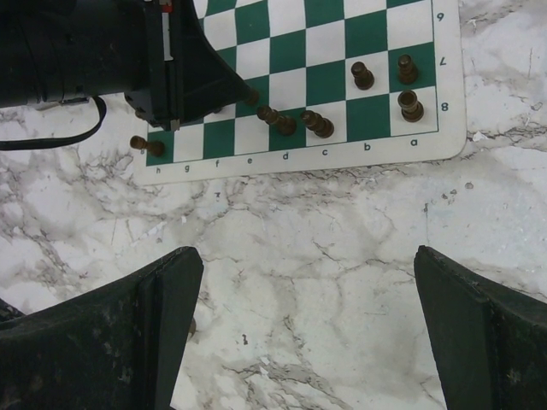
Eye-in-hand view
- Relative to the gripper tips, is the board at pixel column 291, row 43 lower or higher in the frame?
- higher
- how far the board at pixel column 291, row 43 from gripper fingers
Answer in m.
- ~0.257 m
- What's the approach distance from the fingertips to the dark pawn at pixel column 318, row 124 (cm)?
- ~16.0 cm
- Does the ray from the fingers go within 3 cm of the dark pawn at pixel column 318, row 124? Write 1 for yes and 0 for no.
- 0
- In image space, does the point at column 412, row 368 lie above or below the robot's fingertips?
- below
